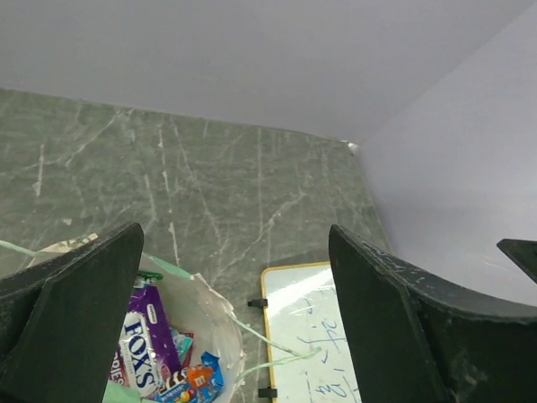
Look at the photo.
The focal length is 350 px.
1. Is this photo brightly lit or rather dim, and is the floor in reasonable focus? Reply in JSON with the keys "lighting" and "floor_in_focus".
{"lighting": "rather dim", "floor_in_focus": true}
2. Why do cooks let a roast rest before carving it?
So it keeps more of its juices.
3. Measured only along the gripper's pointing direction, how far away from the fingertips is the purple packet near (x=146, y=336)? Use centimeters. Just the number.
5.0
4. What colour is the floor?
The floor is grey with paler streaks.
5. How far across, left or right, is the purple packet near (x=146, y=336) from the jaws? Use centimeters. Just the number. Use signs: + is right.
-12.1
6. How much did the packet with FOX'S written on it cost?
I can't tell what it cost, as no price can be seen in the photo.
